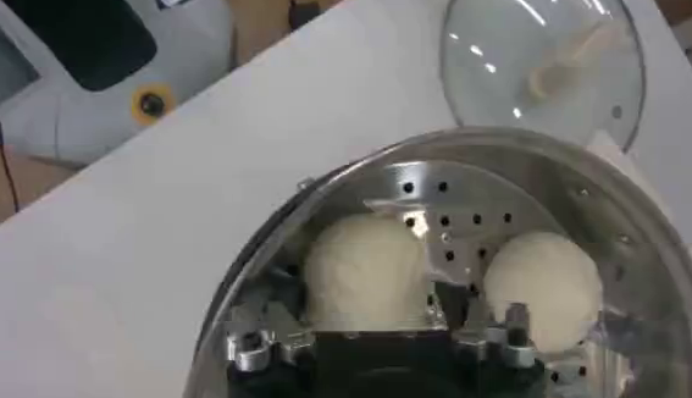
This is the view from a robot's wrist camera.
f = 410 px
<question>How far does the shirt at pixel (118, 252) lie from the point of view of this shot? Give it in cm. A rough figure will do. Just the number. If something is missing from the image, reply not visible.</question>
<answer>not visible</answer>
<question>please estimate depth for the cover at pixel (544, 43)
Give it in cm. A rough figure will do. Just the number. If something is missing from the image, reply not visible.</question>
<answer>48</answer>
